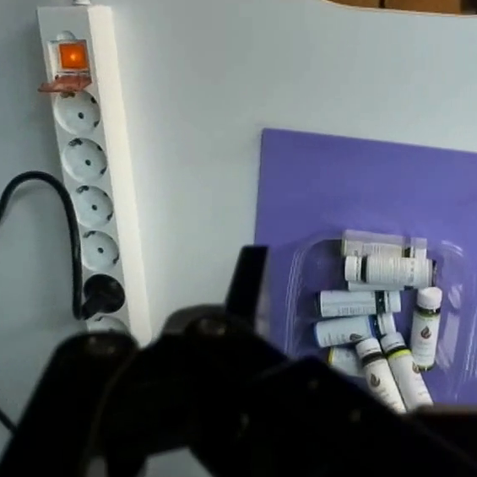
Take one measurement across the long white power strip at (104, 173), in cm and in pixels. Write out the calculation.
Actual span ≈ 5.9 cm
Opposite edges: (63, 179), (132, 170)
Apparent span = √((132 - 63)² + (179 - 170)²) = 70 px
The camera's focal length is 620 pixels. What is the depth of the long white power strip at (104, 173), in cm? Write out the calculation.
Distance = focal length × actual span / apparent span = 620 × 5.9 / 70 = 52.3 cm
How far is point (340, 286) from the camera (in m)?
0.58
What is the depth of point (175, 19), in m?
0.53
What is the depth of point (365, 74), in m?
0.53
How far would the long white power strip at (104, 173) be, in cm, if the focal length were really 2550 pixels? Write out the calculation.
Distance = focal length × actual span / apparent span = 2550 × 5.9 / 70 = 214.9 cm
